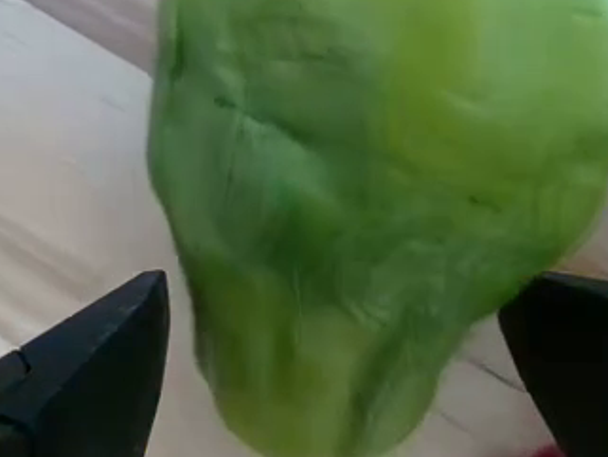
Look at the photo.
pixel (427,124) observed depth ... 7.4 cm
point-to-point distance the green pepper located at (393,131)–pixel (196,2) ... 3.2 cm
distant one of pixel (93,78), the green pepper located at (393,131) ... Pixel (93,78)
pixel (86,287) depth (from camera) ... 14.5 cm
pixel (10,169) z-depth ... 14.2 cm
